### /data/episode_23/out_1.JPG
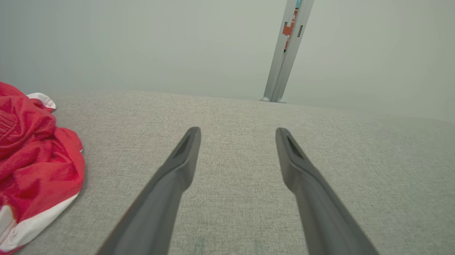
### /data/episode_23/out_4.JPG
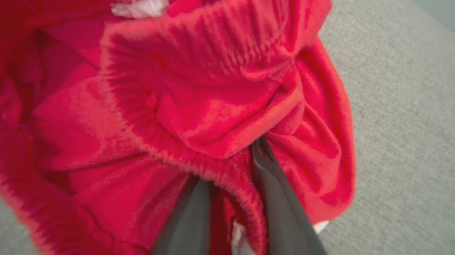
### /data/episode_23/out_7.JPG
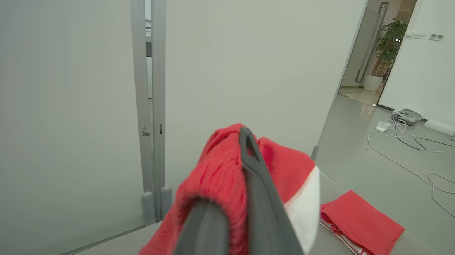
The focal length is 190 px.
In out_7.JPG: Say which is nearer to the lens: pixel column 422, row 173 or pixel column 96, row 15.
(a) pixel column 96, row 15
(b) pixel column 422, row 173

a

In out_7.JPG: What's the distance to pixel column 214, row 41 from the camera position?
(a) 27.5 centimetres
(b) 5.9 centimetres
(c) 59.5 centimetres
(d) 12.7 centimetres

c

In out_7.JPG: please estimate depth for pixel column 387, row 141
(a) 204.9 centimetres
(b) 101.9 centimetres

a

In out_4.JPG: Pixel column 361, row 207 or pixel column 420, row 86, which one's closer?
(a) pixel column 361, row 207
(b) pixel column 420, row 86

a

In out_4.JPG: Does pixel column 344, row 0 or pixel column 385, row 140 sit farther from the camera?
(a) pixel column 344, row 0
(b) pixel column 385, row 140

a

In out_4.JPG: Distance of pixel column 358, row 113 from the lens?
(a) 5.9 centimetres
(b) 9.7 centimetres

b

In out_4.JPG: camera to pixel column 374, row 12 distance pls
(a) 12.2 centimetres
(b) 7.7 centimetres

a

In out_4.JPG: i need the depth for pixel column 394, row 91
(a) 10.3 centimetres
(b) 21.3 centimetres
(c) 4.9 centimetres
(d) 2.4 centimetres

a

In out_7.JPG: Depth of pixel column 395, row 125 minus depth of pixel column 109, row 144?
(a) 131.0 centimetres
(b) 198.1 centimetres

b

